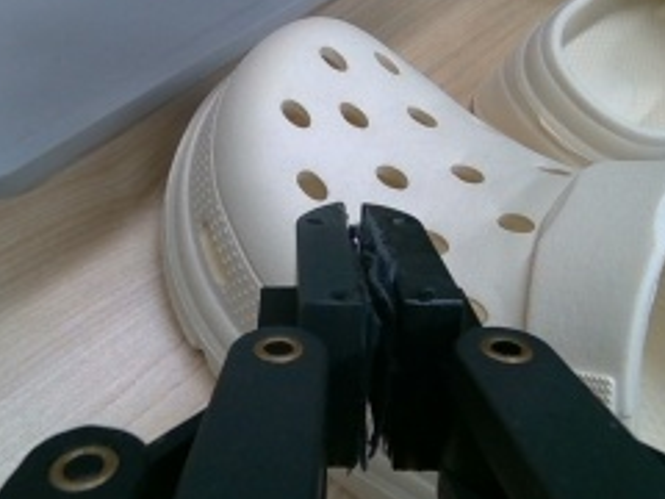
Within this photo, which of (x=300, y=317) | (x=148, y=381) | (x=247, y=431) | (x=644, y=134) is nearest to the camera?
(x=247, y=431)

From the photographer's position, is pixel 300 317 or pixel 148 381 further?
pixel 148 381

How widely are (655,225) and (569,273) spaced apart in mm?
20

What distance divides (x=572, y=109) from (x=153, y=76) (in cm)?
16.0

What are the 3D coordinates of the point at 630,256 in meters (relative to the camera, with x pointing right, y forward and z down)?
(0.062, 0.130, 0.001)

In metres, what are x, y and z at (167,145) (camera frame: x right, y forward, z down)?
(-0.063, 0.225, -0.039)

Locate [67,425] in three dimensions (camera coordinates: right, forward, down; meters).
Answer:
(-0.078, 0.171, 0.052)

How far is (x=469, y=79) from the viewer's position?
0.291 m

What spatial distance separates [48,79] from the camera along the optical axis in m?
0.211

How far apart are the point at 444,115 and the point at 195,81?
110 millimetres

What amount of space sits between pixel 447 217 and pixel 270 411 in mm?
103

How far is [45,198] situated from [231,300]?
0.275ft

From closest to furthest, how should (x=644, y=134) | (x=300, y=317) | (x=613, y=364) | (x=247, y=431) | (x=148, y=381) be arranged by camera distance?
(x=247, y=431)
(x=300, y=317)
(x=613, y=364)
(x=148, y=381)
(x=644, y=134)

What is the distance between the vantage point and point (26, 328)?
7.07 inches

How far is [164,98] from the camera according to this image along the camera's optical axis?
22.9 centimetres

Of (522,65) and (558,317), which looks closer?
(558,317)

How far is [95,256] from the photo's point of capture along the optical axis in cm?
19.6

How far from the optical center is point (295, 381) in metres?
0.069

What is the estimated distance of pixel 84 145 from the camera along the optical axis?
0.208 meters

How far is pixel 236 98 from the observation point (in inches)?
6.60

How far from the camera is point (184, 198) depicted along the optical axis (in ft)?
0.587

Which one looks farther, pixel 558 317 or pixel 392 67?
pixel 392 67
